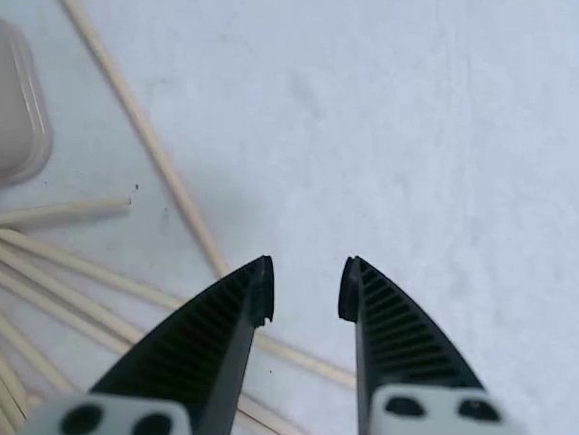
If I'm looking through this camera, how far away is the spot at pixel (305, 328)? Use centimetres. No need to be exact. 19 cm
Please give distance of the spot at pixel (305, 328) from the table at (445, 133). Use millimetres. 105 mm
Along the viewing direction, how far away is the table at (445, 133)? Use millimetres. 184 mm
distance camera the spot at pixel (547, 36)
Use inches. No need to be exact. 7 in
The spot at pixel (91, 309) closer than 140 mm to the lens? No
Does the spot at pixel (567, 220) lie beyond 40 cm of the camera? No
